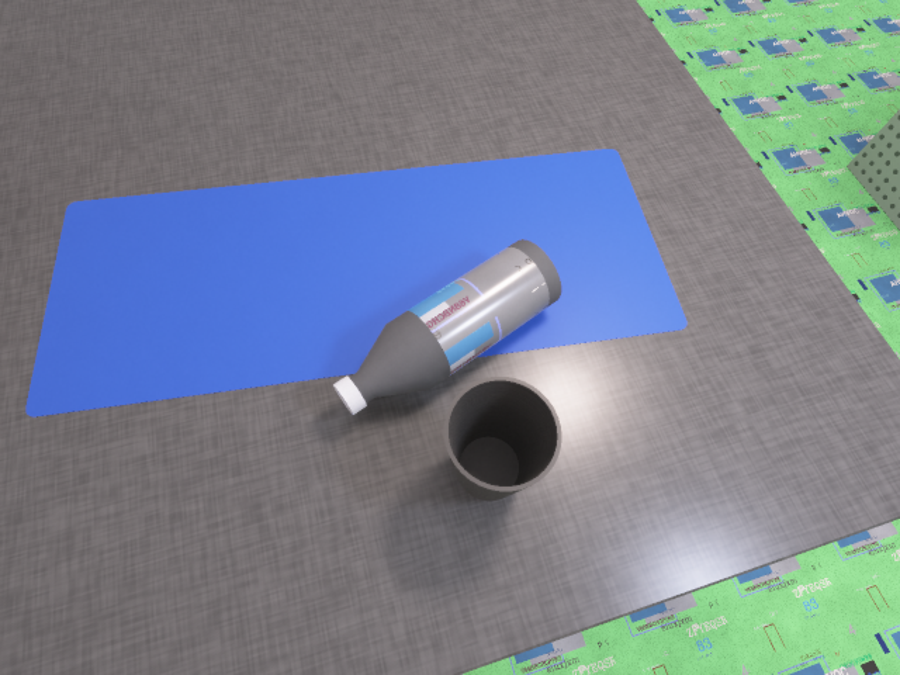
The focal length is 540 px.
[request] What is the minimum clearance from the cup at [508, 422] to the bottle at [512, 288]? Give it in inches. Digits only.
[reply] 1.7
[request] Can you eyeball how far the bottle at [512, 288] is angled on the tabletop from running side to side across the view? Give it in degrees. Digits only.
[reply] 37
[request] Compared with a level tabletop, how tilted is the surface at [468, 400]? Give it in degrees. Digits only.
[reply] 82
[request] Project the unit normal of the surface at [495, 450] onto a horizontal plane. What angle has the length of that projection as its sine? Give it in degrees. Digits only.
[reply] 0
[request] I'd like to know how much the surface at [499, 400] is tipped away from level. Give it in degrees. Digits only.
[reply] 83
